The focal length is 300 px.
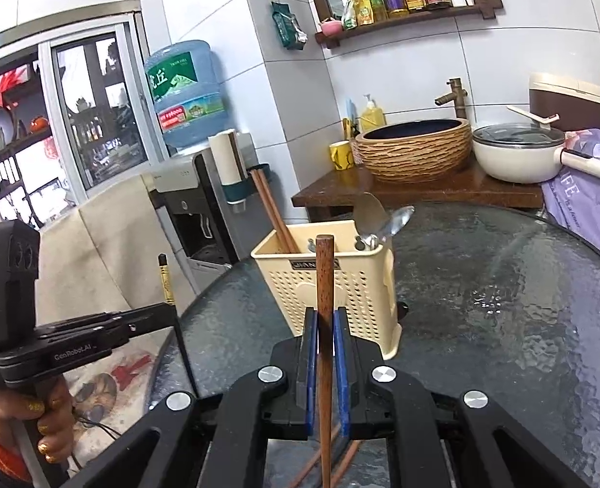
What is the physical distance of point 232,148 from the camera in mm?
891

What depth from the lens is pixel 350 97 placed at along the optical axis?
1.178m

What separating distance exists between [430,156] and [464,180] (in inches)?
4.91

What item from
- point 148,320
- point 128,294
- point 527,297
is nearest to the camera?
point 148,320

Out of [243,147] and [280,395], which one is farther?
[243,147]

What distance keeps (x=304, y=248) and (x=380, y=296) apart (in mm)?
123

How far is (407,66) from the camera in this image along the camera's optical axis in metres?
0.970

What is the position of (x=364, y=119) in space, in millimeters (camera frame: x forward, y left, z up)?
(1124, -256, 507)

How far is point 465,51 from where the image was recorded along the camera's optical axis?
0.805 metres

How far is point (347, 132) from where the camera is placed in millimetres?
1198

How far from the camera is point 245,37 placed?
2.797 feet

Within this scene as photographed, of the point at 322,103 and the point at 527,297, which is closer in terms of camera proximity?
the point at 527,297

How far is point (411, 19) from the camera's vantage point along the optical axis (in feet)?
2.629

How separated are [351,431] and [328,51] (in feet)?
4.518

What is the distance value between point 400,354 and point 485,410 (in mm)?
300

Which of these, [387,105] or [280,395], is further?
[387,105]

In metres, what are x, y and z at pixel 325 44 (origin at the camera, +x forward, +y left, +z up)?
(1.084, -0.092, 0.864)

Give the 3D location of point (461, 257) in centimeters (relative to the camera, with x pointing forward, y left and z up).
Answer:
(46.0, -27.6, -2.4)

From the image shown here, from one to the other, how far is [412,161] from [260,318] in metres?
0.586

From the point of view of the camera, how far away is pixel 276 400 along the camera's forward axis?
0.238ft

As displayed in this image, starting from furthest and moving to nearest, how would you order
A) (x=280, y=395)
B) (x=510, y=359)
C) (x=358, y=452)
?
(x=510, y=359)
(x=358, y=452)
(x=280, y=395)

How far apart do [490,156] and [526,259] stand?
36.5 centimetres

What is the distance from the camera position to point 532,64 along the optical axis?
2.213 feet
